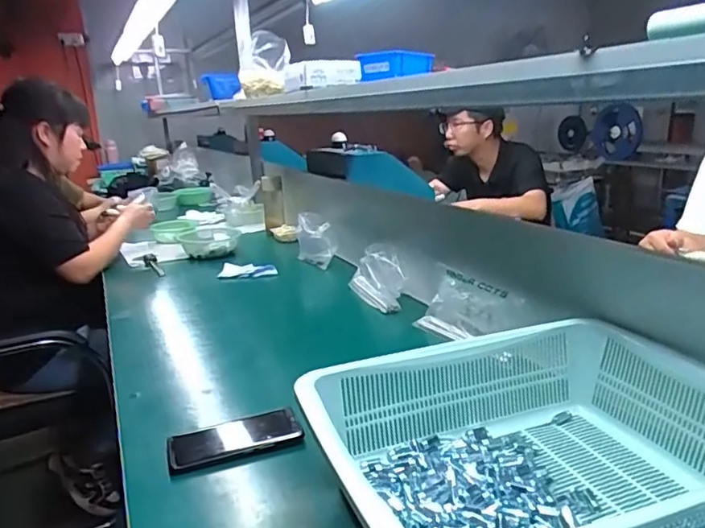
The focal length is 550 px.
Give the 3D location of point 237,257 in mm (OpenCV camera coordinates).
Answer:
(-318, -17, 1523)

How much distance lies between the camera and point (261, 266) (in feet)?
4.739

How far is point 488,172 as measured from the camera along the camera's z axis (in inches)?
77.75

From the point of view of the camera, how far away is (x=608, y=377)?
2.313 ft

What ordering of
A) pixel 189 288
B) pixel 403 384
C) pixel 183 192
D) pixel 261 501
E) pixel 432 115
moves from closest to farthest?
pixel 261 501 < pixel 403 384 < pixel 189 288 < pixel 432 115 < pixel 183 192

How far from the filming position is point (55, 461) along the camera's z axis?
1.593m

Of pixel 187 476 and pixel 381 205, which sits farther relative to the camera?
pixel 381 205

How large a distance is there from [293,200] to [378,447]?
1.181m

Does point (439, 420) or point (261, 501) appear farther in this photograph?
point (439, 420)

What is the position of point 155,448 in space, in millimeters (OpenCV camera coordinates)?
(-246, 231, 685)

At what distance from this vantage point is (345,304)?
131.6 centimetres

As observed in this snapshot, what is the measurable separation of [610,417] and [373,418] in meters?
0.315

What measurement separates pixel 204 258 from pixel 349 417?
1092mm

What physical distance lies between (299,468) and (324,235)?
2.782ft

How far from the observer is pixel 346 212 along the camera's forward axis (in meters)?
1.540

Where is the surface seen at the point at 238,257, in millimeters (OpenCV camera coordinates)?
(-316, -17, 1524)

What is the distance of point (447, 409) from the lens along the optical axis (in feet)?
2.222

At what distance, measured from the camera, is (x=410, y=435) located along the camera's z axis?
0.664 meters

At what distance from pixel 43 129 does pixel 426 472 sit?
4.562 feet

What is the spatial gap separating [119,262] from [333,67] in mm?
818

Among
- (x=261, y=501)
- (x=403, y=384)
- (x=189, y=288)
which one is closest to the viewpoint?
(x=261, y=501)

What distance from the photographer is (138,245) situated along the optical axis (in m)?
1.749

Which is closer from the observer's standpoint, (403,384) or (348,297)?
(403,384)
